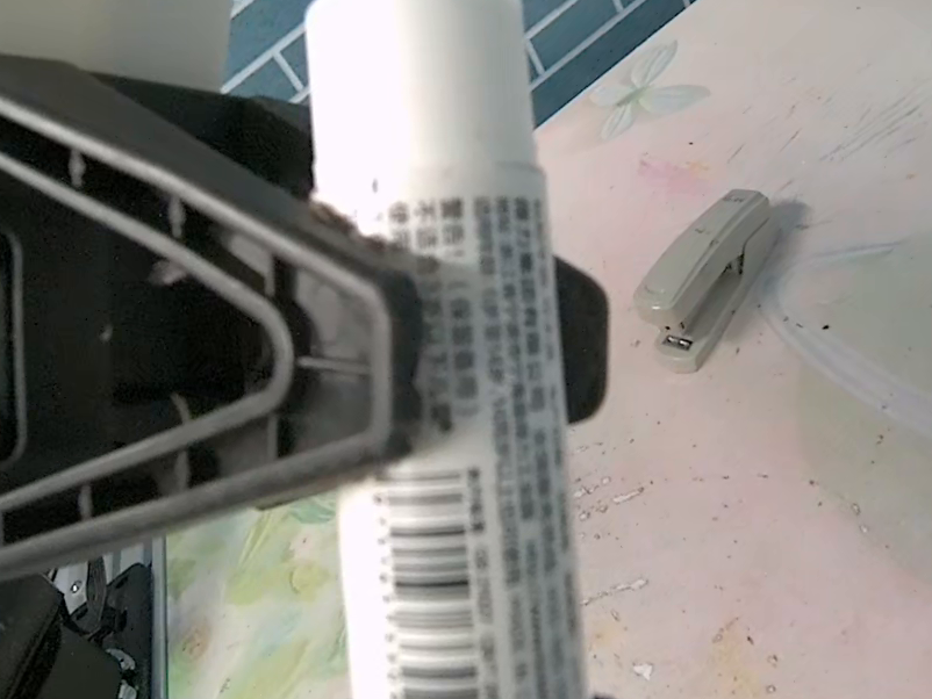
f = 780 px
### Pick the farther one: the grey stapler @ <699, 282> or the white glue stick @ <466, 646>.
The grey stapler, by depth.

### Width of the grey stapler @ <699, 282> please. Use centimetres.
My estimate is 5.2 centimetres.

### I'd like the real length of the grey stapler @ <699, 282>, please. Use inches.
Roughly 3.9 inches.

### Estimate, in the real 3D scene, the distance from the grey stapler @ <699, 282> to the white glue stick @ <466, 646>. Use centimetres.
Around 36.8 centimetres.

